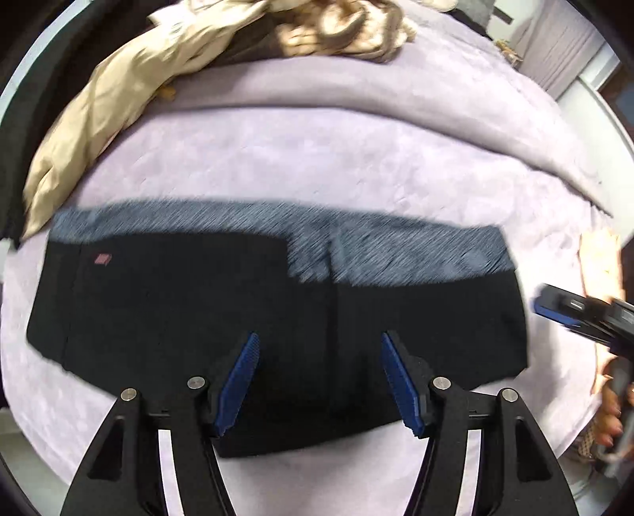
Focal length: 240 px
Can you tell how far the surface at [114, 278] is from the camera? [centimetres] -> 17.1 centimetres
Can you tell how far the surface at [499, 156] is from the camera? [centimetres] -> 28.6 centimetres
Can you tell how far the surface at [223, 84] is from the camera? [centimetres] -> 23.1 centimetres
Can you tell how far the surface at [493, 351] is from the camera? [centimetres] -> 18.5 centimetres
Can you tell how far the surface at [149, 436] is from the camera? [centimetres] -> 5.5 centimetres
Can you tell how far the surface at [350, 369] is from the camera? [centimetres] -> 17.6 centimetres
